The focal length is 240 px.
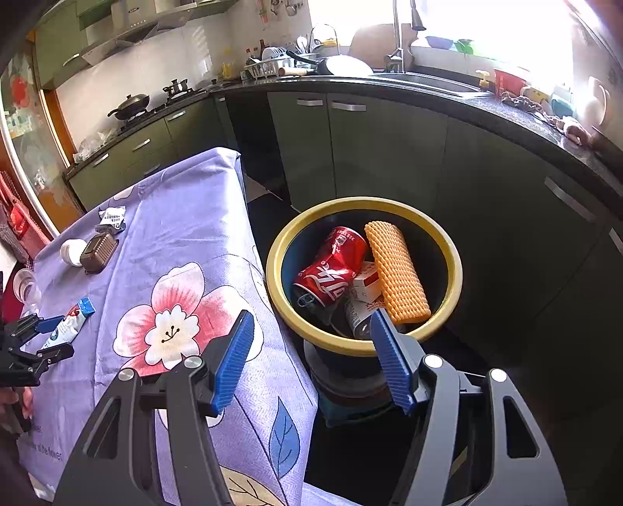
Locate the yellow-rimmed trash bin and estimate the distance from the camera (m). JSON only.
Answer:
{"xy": [452, 269], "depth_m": 0.240}

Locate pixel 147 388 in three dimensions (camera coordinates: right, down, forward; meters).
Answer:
(-0.057, 0.046, 0.061)

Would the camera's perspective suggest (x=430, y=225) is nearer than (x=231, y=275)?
No

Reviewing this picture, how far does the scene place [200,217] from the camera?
290 mm

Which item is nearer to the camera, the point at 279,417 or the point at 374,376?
the point at 279,417

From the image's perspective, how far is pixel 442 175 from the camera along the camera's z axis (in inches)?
18.82

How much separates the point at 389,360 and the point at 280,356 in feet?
0.415

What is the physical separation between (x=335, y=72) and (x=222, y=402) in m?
0.978

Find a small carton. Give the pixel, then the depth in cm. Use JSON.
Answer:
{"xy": [366, 282], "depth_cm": 29.6}

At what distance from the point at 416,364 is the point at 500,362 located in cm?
85.8

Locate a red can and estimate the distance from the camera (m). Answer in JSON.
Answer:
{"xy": [331, 269], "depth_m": 0.299}

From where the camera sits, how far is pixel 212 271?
222 millimetres

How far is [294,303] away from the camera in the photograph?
303 millimetres

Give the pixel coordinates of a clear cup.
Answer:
[25,286]

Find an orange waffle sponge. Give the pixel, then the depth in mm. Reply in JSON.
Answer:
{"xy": [397, 273], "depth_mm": 272}

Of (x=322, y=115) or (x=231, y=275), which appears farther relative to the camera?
(x=322, y=115)

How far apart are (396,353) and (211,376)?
69mm

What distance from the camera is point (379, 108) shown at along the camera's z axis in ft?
1.656

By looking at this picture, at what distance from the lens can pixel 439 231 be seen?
0.904ft

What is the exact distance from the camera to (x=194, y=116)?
4.609 ft

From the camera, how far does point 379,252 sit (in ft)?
0.942

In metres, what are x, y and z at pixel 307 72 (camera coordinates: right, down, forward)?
(-0.005, -0.728, 0.742)
